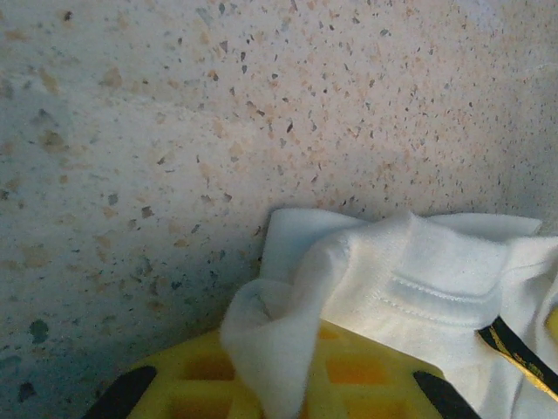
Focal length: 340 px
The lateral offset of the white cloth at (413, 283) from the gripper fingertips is 4.3cm right.
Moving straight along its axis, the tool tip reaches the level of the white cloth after 2.3cm.
